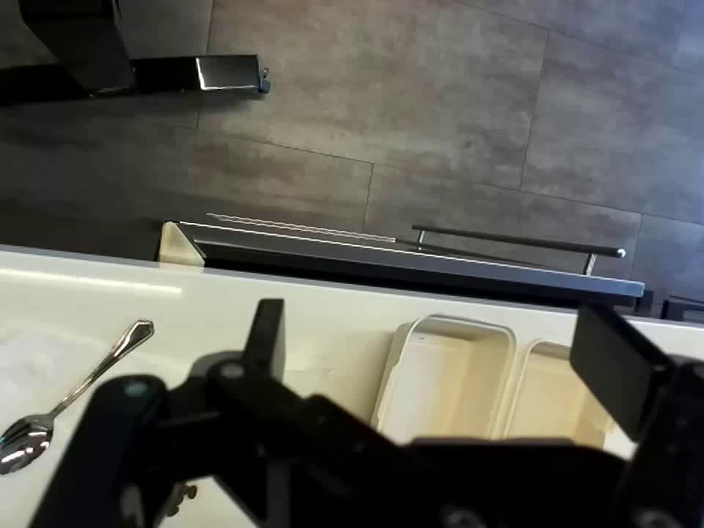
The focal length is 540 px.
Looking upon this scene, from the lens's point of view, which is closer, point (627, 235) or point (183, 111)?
point (183, 111)

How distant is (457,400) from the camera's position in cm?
57.4

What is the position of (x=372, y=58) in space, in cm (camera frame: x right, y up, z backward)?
(5.3, 53.4, -140.1)

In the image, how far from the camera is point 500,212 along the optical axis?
5.108 ft

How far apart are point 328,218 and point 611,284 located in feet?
2.834

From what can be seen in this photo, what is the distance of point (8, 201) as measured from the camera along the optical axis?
122.0cm

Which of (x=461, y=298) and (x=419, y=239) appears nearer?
(x=461, y=298)

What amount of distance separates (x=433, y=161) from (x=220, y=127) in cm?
57.5

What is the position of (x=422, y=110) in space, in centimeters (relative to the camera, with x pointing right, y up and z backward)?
(18.6, 41.2, -145.4)

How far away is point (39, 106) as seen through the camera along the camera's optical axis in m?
1.215

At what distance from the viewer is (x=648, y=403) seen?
0.128 meters

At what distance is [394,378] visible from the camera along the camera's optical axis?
0.526 m

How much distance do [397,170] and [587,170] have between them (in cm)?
59.6

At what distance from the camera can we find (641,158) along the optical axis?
5.496 feet

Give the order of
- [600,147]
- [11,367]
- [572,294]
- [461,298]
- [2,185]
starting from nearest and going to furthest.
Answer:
[11,367], [461,298], [572,294], [2,185], [600,147]

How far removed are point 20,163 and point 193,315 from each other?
1006 millimetres

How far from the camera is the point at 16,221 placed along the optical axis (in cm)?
122.8

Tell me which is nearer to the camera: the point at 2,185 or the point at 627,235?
the point at 2,185

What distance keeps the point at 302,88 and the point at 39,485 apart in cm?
111.6

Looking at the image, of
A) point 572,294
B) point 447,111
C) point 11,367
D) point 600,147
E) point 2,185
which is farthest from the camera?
point 600,147

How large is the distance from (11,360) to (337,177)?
1.049 metres

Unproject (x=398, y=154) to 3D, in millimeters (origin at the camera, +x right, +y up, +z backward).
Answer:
(124, 294, -1451)

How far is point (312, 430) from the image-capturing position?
0.291 feet
